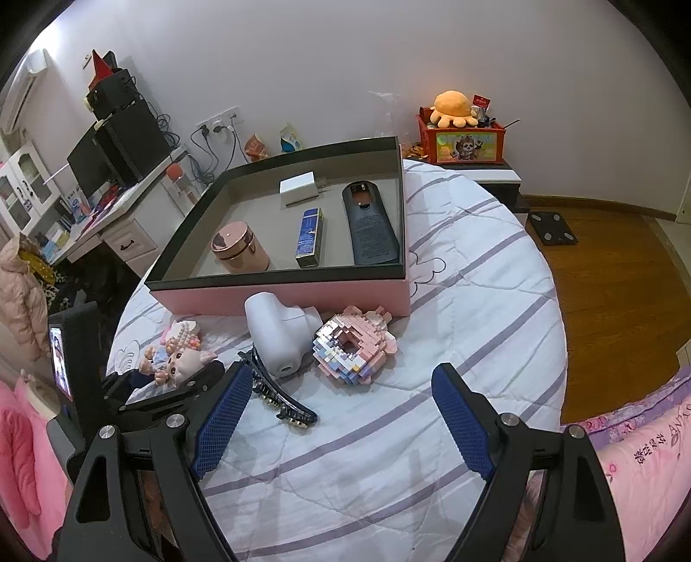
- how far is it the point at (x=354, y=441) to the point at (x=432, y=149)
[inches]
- approx 39.8 inches
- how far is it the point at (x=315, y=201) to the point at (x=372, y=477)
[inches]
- approx 12.5 inches
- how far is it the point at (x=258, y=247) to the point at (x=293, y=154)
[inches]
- approx 6.7 inches
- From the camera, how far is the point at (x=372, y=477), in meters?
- Around 0.144 meters.
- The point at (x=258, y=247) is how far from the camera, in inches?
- I'd estimate 10.5 inches.
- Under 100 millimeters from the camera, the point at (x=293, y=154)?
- No.
